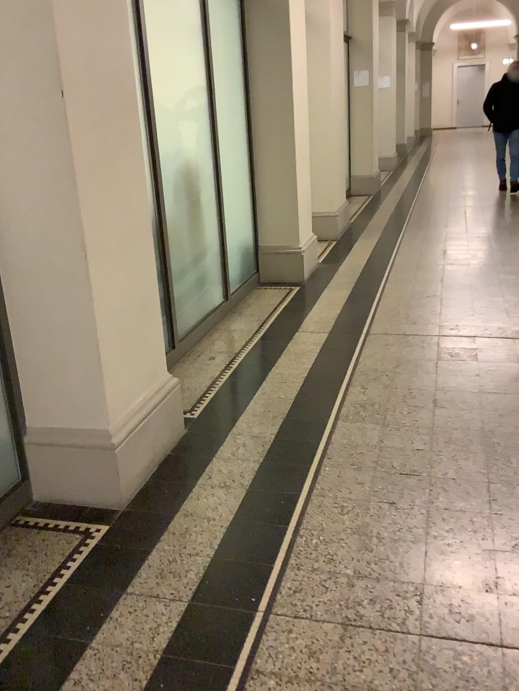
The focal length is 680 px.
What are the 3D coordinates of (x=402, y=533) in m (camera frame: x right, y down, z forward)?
(0.46, 0.60, 2.22)

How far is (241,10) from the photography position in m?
4.82

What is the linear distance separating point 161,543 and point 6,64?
62.0 inches

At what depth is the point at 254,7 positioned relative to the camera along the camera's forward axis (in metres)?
4.83

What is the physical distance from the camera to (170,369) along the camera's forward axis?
138 inches

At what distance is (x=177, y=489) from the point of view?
8.40 ft

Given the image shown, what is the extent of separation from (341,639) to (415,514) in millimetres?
621

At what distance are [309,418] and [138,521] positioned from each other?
3.21ft

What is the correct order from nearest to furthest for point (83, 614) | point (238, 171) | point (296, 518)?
point (83, 614) < point (296, 518) < point (238, 171)

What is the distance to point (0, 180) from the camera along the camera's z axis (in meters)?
2.18

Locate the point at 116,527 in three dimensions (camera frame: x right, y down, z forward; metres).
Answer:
(-0.49, 0.62, 2.35)

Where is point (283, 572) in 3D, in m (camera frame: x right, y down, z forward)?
(0.07, 0.67, 2.07)

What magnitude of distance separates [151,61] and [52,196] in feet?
5.34

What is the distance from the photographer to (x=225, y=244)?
4661 millimetres

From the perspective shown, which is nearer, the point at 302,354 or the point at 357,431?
the point at 357,431

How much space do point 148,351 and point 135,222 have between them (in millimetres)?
502

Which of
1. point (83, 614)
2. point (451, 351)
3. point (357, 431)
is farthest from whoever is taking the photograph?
point (451, 351)

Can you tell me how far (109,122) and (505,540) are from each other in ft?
6.14

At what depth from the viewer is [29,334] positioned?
7.75ft

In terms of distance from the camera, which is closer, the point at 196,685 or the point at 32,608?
the point at 196,685

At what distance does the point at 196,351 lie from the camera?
3.87 m

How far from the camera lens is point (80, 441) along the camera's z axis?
242cm
